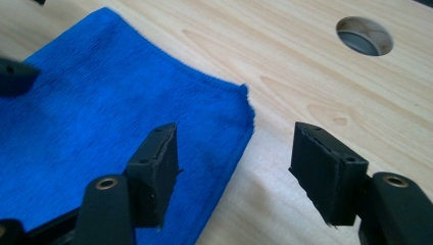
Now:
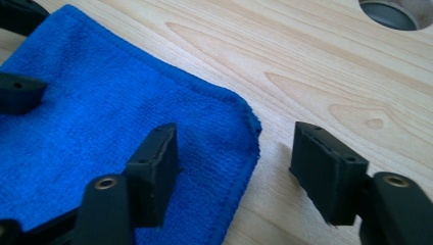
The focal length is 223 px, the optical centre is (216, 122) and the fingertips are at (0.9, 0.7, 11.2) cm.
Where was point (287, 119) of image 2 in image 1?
[275, 113]
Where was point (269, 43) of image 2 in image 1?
[265, 54]
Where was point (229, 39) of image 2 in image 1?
[233, 48]
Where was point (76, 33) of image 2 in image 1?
[110, 27]
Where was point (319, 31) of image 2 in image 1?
[304, 49]
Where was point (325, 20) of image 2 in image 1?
[309, 41]
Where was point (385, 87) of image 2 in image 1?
[350, 95]
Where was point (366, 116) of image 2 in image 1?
[334, 115]
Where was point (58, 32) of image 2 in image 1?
[96, 24]
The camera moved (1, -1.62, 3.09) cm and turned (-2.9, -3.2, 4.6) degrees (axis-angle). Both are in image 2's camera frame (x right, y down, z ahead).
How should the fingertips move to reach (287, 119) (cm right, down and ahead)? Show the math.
In image 1: (275, 113)
Lens distortion: small
With the camera's turn undone = (275, 113) rotated by (2.9, 3.2, -4.6) degrees = (287, 96)
Shift in y = 96 - 119 = -23 px
Pixels from centre = 96 - 122 = -26 px
Depth = (focal length × move down - pixels from centre × move ahead) / shift = (223 × (-1.62) - (-26) × 3.09) / (-23) = (-361.26 - (-80.34)) / (-23) = -280.92 / (-23) = 12.2 cm
Right of the camera = (x - centre x) × depth / focal length = (287 - 216) × 12.2 / 223 = 3.9 cm
Down from the camera = (y - centre y) × depth / focal length = (119 - 122) × 12.2 / 223 = -0.2 cm
Offset = (right, down, depth) - fingertips = (3.9, -0.2, 12.2) - (0.9, 0.7, 11.2) = (3.0, -0.9, 1.0) cm
Is that point where the fingertips would close? maybe
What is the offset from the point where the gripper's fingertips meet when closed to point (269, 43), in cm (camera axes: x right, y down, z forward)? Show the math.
In image 1: (265, 54)
Lens distortion: small
With the camera's turn undone = (265, 54) rotated by (2.9, 3.2, -4.6) degrees = (273, 36)
Shift in y = 36 - 43 = -7 px, too small to triangulate
Depth ≈ 14.1 cm
Right of the camera = (x - centre x) × depth / focal length = (269 - 216) × 14.1 / 223 = 3.4 cm
Down from the camera = (y - centre y) × depth / focal length = (43 - 122) × 14.1 / 223 = -5.0 cm
Offset = (right, down, depth) - fingertips = (3.4, -5.0, 14.1) - (0.9, 0.7, 11.2) = (2.5, -5.7, 2.9) cm
Is that point where the fingertips would close? no
